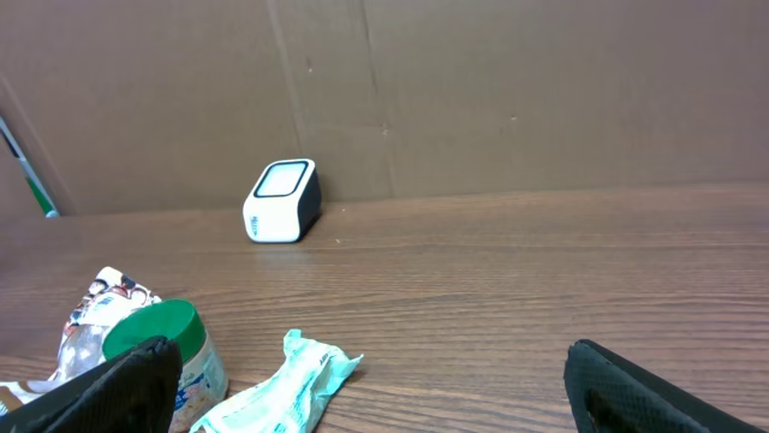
Q: In an image editor, if I drag the small jar near <170, 319> horizontally until it overlaps the gripper, which direction, left or right, do I drag?
A: right
Q: Suppose the wrist-camera picture is spun 180 degrees. Of the green packet near <279, 407> or the small jar near <170, 319>, which ends up closer to the image's top?
A: the green packet
